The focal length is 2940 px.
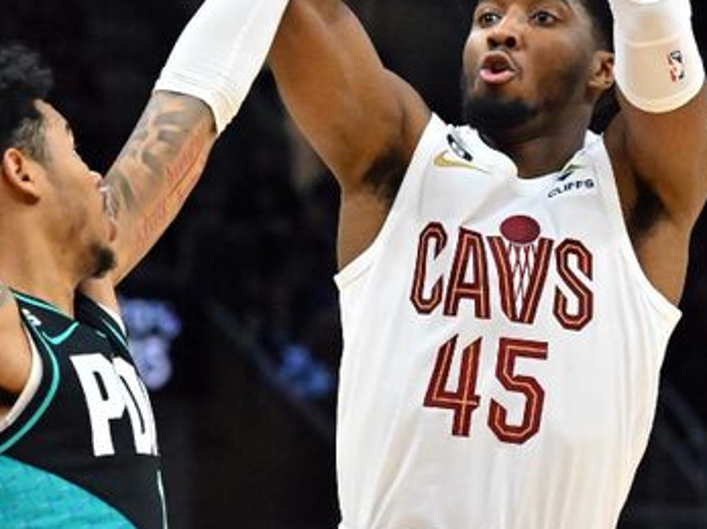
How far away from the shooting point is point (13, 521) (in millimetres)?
4732

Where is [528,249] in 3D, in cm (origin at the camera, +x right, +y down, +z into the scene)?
(33, -3, 550)

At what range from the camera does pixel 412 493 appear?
5.41 m

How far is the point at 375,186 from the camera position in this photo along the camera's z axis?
223 inches

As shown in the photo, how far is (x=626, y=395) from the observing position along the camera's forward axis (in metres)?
5.51

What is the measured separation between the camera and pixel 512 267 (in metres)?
5.49

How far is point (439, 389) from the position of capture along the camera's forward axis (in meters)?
5.42

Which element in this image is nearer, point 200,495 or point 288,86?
point 288,86

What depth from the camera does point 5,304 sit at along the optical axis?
4.71 m

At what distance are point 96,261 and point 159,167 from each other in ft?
1.46

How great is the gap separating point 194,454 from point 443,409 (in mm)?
13507

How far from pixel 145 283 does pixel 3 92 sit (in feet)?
38.4

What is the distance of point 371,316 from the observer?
5.55 meters

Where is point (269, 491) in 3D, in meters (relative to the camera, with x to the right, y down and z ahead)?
(-0.52, 1.43, 18.46)

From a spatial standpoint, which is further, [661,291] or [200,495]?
[200,495]

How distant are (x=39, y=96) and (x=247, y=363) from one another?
12.8m

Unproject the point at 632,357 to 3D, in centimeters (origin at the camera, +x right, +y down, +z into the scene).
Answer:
(52, 17, 553)

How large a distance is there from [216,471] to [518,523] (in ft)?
44.5

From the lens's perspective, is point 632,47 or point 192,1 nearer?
point 632,47

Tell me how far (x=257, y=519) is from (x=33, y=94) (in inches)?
541

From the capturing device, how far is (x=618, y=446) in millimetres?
5490
